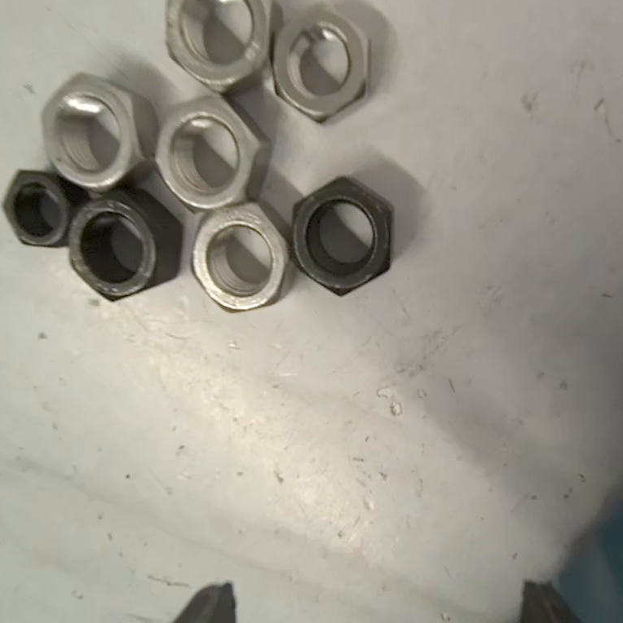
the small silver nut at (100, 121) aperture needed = 25 mm
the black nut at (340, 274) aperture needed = 24 mm
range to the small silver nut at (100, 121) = 137 mm
